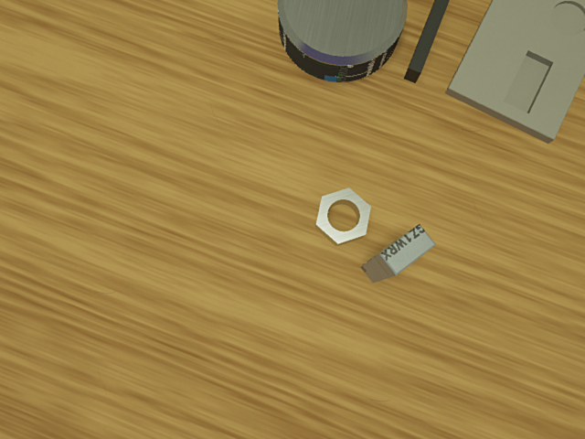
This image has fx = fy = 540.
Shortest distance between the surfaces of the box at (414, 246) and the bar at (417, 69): 4.5 inches
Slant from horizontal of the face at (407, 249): 0 deg
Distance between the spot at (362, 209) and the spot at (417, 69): 4.1 inches
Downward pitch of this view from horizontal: 81 deg
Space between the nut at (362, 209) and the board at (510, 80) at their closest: 3.9 inches
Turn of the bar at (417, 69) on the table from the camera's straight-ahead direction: 23 deg
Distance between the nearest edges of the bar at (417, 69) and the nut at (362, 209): 3.6 inches
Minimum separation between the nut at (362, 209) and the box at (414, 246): 0.6 inches
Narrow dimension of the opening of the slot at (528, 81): 0.7 inches
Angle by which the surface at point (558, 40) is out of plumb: 90 deg
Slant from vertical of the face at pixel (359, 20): 90 deg
